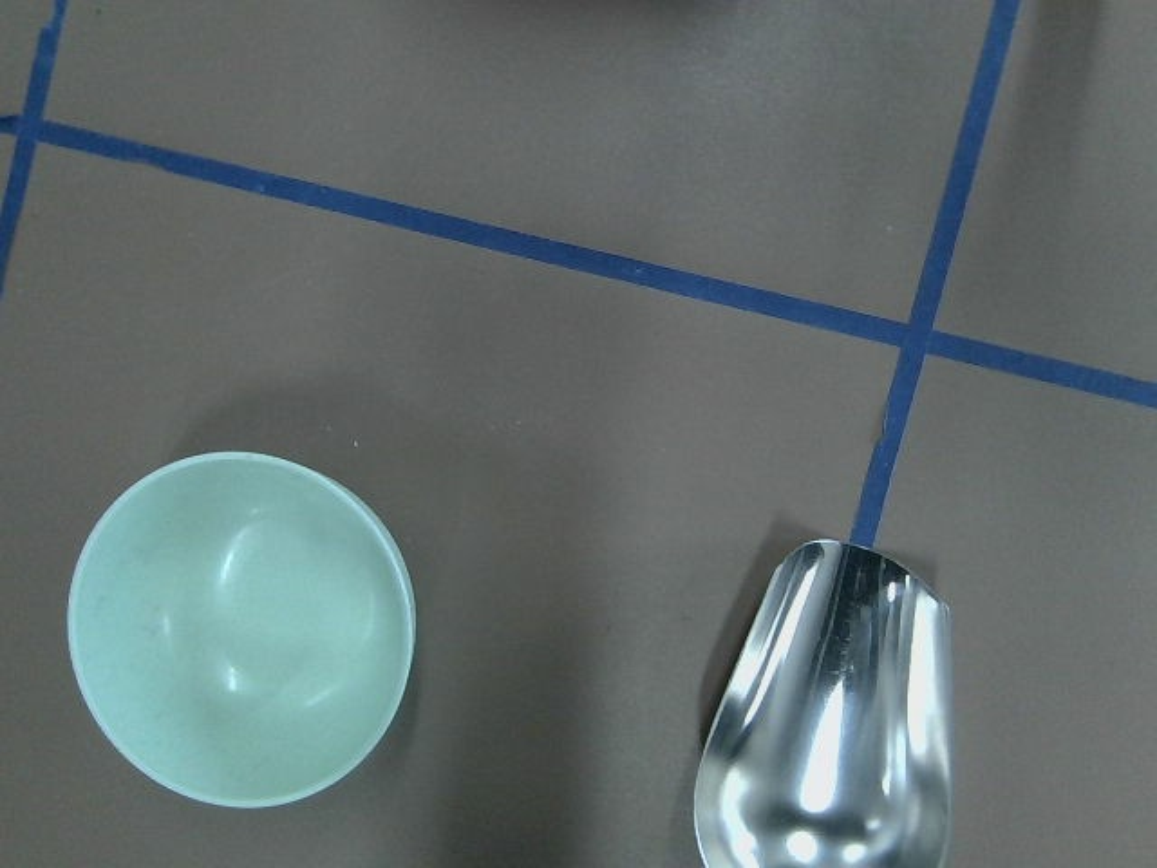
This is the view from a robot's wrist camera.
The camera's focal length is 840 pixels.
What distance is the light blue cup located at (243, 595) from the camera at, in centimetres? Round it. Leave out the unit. 36
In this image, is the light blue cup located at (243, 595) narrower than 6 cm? No
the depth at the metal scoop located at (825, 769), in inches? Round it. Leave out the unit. 13
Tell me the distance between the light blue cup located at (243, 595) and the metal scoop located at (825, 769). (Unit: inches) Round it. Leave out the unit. 10
